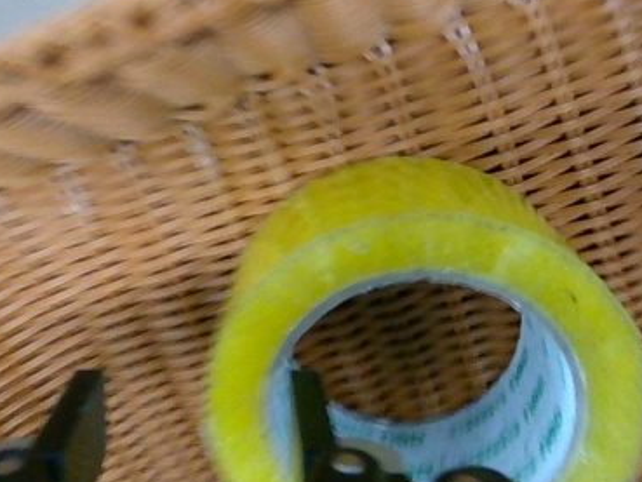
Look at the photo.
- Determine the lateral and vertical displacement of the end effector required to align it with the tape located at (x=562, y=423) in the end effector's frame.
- right 96mm, down 10mm
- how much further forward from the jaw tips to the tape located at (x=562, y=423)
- approximately 10mm
